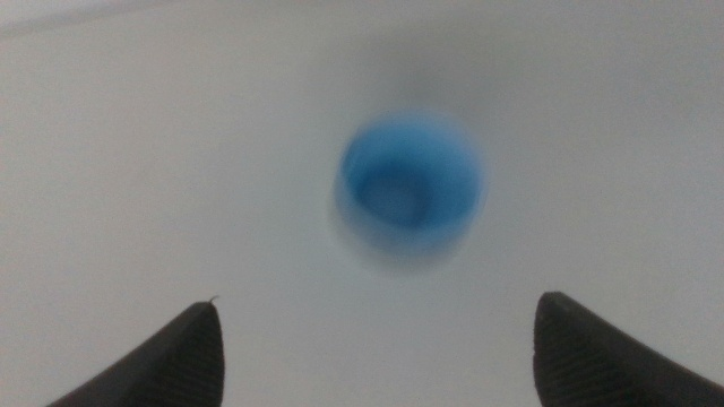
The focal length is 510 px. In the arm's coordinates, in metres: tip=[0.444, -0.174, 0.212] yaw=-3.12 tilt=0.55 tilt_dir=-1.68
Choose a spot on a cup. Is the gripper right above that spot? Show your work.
Cup: pixel (410, 191)
Going straight down, the gripper lands at: (349, 304)
Gap right in the picture ≈ 0.041 m
Gap up in the picture ≈ 0.069 m
Picture right, in the arm's axes = (cos(yaw), sin(yaw)) = (cos(-3.12), sin(-3.12)) = (-1.000, -0.022)
Picture up, in the arm's axes = (-sin(yaw), cos(yaw)) = (0.022, -1.000)
Move = gap right * picture right + gap up * picture up = 0.041 * (-1.000, -0.022) + 0.069 * (0.022, -1.000) = (-0.039, -0.070) m
New position = tip + move = (0.444, -0.174) + (-0.039, -0.070) = (0.405, -0.244) m
Distance to move = sqrt((-0.039)^2 + (-0.070)^2) = 0.080 m
Lined up (within 0.02 m)? 0.080 >= 0.02, so no
